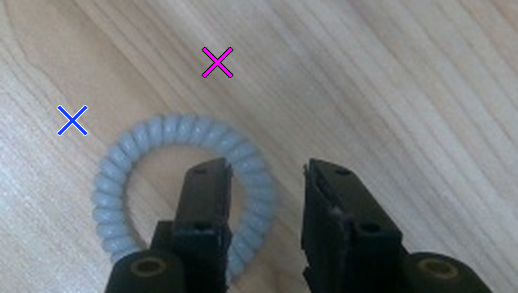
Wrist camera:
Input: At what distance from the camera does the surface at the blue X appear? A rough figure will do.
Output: 13cm.
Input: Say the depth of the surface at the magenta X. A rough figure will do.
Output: 14cm.
